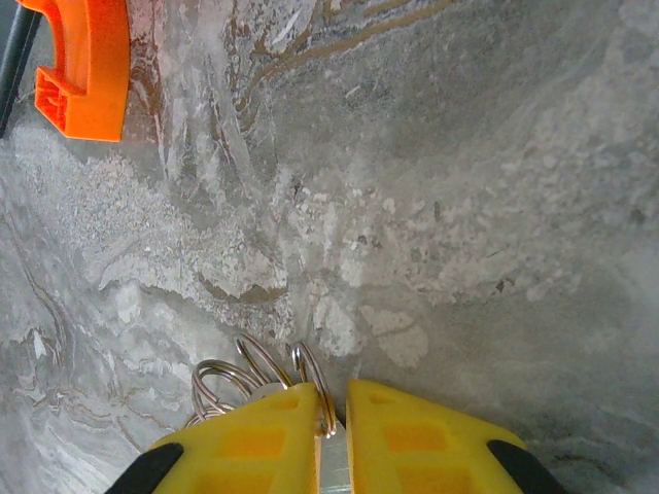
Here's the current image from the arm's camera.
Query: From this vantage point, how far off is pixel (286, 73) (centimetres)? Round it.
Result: 10 centimetres
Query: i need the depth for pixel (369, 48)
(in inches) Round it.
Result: 3 inches
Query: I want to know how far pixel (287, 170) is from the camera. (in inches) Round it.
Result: 4 inches
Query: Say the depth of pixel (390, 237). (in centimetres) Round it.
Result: 8 centimetres
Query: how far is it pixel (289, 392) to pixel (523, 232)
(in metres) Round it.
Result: 0.06 metres
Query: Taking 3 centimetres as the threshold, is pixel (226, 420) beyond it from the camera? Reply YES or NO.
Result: YES
